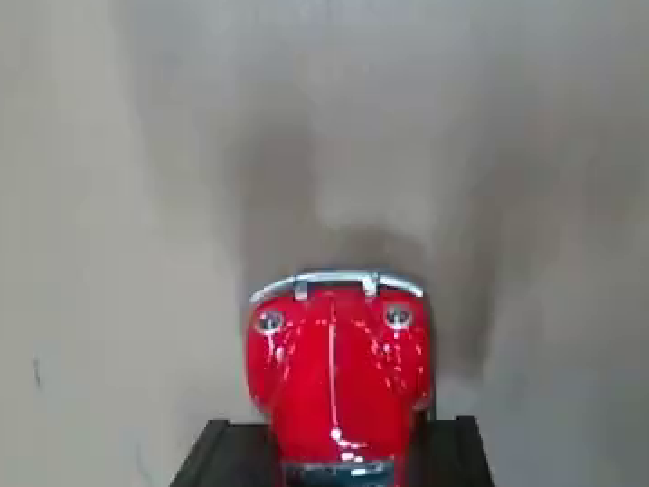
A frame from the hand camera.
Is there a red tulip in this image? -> no
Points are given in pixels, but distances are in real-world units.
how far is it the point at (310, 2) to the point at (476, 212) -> ~2.6 inches
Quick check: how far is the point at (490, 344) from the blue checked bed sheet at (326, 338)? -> blue checked bed sheet not visible
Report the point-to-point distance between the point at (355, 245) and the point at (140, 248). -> ~2.2 inches
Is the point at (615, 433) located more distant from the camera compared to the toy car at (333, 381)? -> yes
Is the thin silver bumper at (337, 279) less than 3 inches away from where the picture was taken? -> no
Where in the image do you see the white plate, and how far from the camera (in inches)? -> not found
